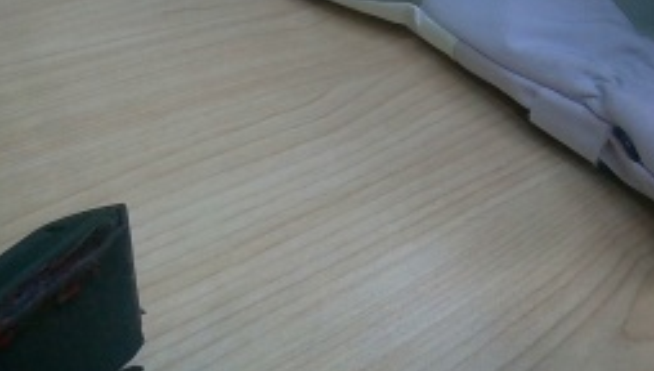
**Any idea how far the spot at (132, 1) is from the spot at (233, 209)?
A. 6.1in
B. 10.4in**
A. 6.1in

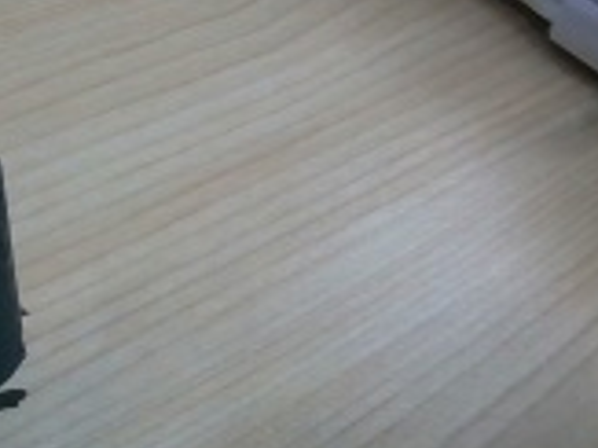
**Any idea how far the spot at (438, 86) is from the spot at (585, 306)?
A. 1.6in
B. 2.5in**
B. 2.5in

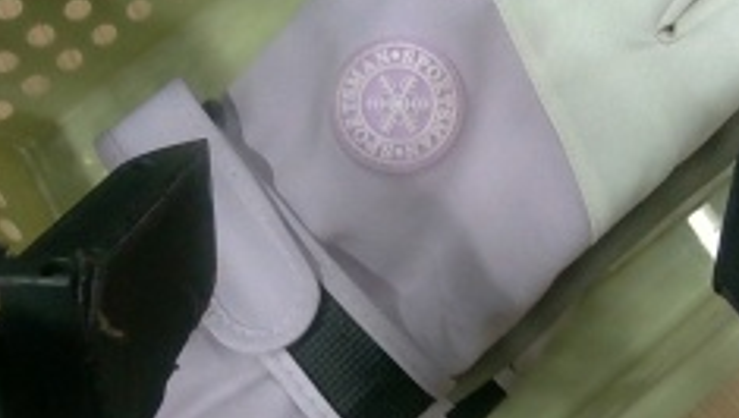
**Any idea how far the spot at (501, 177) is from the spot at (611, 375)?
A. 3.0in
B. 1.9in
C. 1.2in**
A. 3.0in

